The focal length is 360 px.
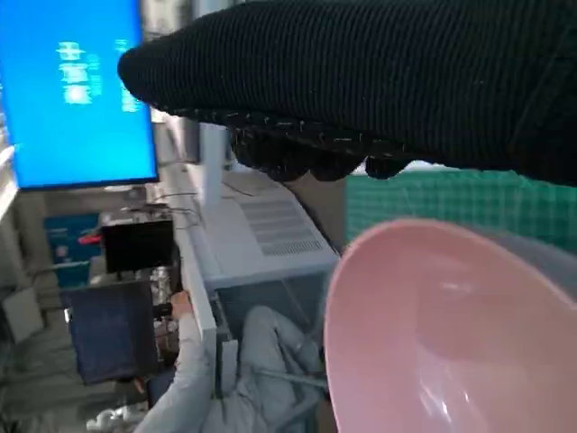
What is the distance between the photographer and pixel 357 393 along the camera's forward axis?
0.722ft

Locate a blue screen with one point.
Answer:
(73,90)

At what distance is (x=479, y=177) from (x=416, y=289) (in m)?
0.12

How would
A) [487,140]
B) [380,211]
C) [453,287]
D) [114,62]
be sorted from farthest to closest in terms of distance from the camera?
[114,62] > [380,211] > [453,287] > [487,140]

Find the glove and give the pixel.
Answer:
(379,81)

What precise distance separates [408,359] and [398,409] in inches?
1.17

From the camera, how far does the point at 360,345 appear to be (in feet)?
0.72

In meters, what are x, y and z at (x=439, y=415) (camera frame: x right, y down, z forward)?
(0.086, 0.114, 0.205)

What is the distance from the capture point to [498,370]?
179mm

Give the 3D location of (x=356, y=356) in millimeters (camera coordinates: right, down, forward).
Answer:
(42, 87, 221)

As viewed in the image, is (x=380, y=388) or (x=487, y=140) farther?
(x=380, y=388)

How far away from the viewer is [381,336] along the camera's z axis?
21.7 cm

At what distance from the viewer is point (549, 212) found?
0.730 ft

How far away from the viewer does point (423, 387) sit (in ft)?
0.69

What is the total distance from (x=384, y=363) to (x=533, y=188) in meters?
0.14

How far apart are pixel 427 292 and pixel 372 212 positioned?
194 millimetres

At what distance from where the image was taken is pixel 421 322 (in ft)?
0.67

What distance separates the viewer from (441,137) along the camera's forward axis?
0.209ft

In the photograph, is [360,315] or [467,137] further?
[360,315]
